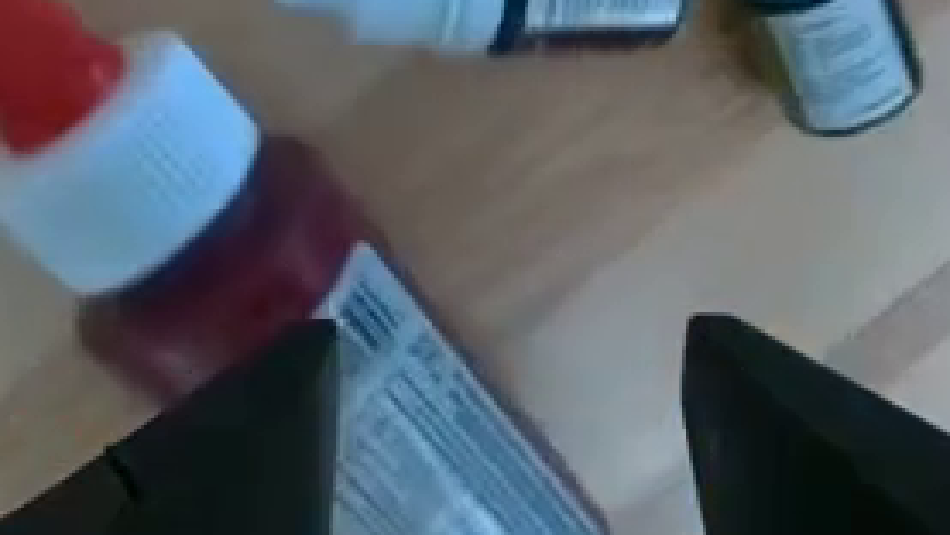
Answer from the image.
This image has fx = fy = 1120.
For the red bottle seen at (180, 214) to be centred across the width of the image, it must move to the right.
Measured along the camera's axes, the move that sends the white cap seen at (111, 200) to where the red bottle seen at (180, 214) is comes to 0.7 cm right, 0.1 cm down and 0.2 cm forward.
